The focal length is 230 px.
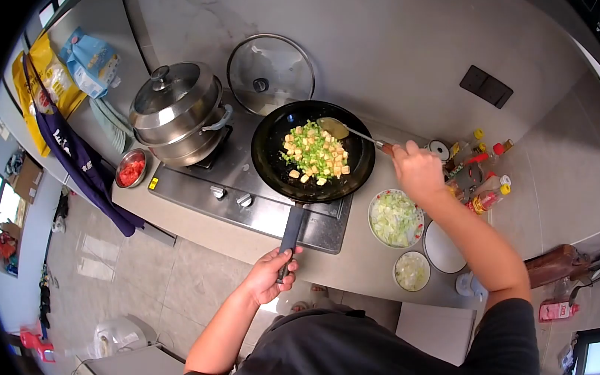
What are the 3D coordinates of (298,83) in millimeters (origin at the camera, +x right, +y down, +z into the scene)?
(-12, -365, 745)

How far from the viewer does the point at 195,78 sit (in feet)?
1.638

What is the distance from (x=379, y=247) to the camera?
63.0cm

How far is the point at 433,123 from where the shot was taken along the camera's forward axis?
76.0cm

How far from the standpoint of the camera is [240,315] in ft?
1.192

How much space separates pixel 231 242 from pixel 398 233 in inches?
19.76

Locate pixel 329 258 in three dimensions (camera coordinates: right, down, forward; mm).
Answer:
(83, 205, 632)

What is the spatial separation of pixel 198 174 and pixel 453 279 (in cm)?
95.7

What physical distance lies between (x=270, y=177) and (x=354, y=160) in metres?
0.270

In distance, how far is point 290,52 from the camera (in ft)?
2.661

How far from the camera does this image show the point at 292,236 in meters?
0.474

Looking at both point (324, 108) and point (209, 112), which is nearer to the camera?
point (209, 112)

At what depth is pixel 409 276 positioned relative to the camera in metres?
0.540

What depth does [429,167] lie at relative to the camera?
336mm

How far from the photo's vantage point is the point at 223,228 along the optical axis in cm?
67.0

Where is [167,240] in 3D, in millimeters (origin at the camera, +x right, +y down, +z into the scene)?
(-954, 354, 1390)

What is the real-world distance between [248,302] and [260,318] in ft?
3.906

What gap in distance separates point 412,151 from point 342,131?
0.372 meters

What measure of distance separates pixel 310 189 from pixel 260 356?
17.75 inches

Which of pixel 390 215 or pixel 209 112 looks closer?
pixel 209 112
